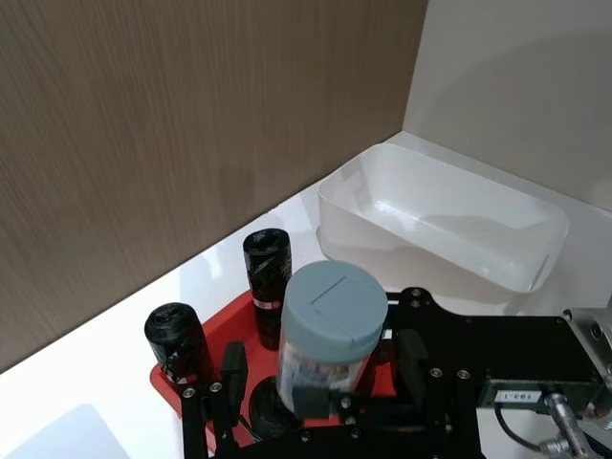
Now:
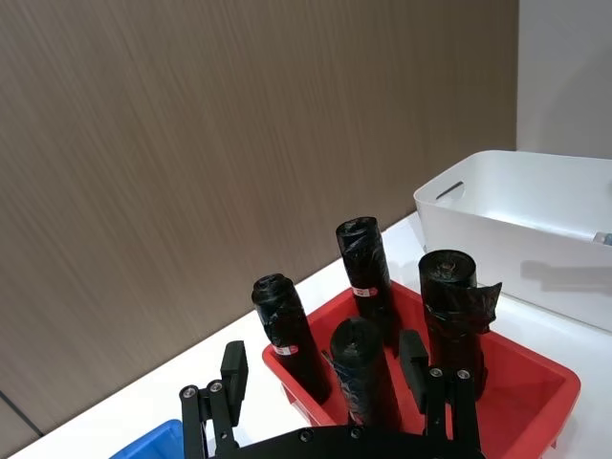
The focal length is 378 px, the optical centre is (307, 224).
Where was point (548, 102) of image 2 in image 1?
[437, 94]
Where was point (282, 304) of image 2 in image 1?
[184, 341]
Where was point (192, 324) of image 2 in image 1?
[49, 321]
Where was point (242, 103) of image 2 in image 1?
[127, 59]
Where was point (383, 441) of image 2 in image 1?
on the gripper
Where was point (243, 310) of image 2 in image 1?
[115, 298]
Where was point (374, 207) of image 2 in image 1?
[269, 183]
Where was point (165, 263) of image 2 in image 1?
[10, 257]
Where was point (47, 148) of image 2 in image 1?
out of view
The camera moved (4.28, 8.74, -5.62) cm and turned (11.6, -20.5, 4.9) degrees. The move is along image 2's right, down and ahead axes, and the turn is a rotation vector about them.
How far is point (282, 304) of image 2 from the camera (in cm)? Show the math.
In image 1: (184, 341)
Lens distortion: small
Corrected for the turn = (184, 341) rotated by (-11.6, 20.5, -4.9) degrees = (333, 429)
Parallax in y = 429 - 304 = 125 px
Pixels from centre = 429 - 224 = 205 px
Depth = (focal length * move down - pixels from centre * move ahead) / parallax = (378 * 8.74 - 205 * (-5.62)) / 125 = (3303.72 - (-1152.1)) / 125 = 4455.82 / 125 = 35.6 cm
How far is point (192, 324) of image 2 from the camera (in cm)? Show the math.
In image 1: (49, 321)
Lens distortion: small
Corrected for the turn = (49, 321) rotated by (-11.6, 20.5, -4.9) degrees = (214, 401)
Parallax in y = 401 - 324 = 77 px
Pixels from centre = 401 - 224 = 177 px
Depth = (focal length * move down - pixels from centre * move ahead) / parallax = (378 * 8.74 - 177 * (-5.62)) / 77 = (3303.72 - (-994.74)) / 77 = 4298.46 / 77 = 55.8 cm
